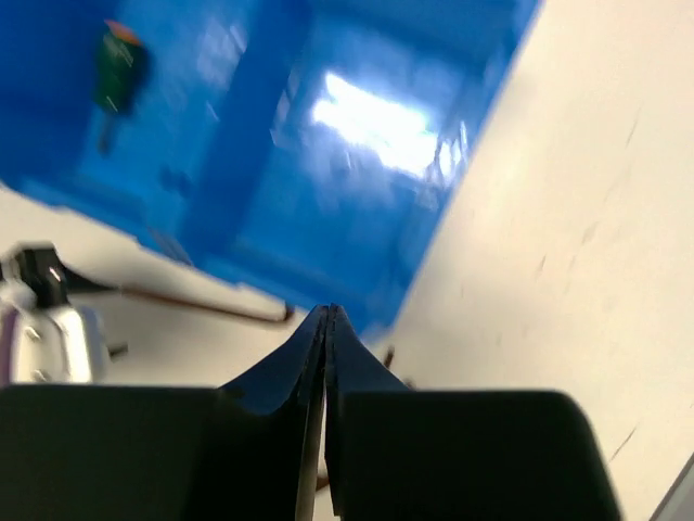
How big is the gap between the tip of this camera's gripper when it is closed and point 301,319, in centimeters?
22.3

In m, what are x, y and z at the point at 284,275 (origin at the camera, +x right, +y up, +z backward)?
(-0.049, -0.006, -0.332)

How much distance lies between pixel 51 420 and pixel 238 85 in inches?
10.98

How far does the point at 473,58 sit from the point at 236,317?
0.277 meters

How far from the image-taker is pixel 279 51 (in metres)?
0.301

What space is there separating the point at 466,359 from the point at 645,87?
0.244 metres

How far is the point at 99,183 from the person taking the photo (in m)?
0.355

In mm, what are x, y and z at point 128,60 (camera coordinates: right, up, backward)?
(-170, 161, -326)

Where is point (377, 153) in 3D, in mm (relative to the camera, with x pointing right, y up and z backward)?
(24, 88, -330)

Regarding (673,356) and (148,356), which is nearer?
(673,356)

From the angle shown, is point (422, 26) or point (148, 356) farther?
point (148, 356)

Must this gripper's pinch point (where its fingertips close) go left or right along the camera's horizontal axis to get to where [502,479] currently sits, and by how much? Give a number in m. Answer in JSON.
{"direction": "right", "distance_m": 0.017}

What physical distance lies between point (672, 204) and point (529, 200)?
0.345 ft

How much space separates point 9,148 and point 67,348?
8.14 inches

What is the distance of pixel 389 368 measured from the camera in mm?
367

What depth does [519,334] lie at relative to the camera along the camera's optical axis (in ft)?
1.143

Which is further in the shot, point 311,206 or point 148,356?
point 148,356

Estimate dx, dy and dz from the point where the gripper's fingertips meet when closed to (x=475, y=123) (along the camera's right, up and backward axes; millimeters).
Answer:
(77, 96, -85)

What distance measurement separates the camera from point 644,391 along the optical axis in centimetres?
34.6

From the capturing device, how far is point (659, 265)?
32.6 cm

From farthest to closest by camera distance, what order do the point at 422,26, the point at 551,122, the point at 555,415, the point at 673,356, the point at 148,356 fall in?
1. the point at 148,356
2. the point at 673,356
3. the point at 551,122
4. the point at 422,26
5. the point at 555,415

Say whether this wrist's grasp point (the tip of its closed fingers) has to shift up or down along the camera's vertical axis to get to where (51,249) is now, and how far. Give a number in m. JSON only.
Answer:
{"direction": "up", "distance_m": 0.027}

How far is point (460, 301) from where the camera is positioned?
0.349m

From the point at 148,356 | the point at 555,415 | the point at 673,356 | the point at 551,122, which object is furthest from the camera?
the point at 148,356

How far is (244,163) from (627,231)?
0.976 feet

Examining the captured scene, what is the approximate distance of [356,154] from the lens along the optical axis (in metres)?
0.332

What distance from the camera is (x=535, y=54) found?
308 mm
